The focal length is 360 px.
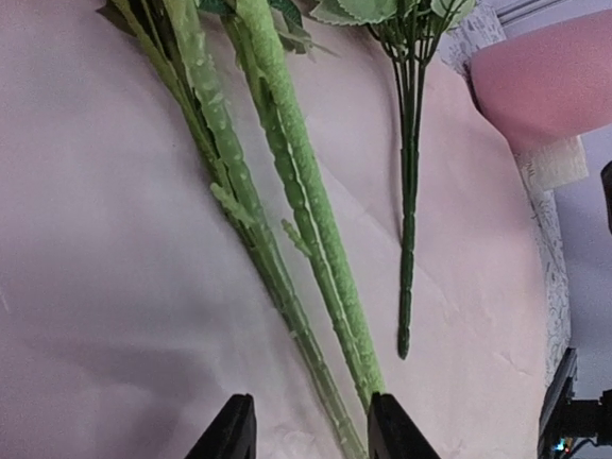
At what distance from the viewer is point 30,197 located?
0.253 feet

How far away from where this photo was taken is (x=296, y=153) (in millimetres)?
110

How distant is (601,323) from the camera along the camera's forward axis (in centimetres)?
53.8

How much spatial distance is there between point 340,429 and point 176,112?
0.135m

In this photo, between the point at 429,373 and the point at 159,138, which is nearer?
the point at 159,138

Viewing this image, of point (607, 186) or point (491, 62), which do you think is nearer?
point (607, 186)

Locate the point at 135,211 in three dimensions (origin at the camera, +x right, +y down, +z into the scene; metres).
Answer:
(-0.049, -0.005, 0.097)

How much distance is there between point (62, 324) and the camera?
0.078 metres

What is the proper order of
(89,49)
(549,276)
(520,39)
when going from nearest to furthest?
(89,49), (520,39), (549,276)

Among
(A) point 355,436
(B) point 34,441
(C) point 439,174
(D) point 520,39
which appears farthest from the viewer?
(D) point 520,39

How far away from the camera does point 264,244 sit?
11.7cm

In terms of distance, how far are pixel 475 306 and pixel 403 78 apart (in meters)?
0.161

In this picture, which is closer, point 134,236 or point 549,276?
point 134,236

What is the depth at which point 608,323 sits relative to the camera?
1.731 ft

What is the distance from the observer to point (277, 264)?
0.120m

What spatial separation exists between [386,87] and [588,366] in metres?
0.744

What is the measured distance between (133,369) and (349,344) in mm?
74

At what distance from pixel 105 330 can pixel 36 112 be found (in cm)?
6.5

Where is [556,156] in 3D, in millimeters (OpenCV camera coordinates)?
(312, -90, 371)

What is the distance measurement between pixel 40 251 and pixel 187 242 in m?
0.044

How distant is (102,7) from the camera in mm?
93

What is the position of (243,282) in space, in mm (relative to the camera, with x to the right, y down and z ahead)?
(-20, 17, 117)

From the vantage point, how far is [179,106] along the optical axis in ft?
0.356
